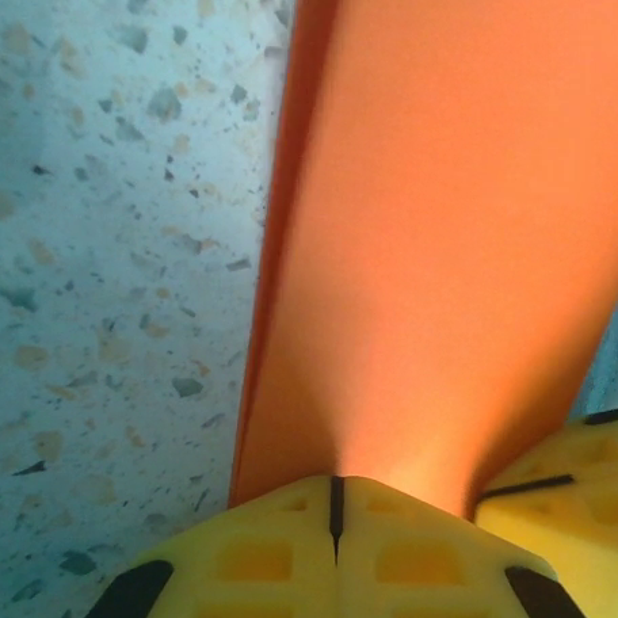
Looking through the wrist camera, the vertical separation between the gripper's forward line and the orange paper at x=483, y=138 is 0.058 m up.
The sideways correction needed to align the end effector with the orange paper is 0.024 m right.
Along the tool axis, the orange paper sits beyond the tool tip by 0.026 m.
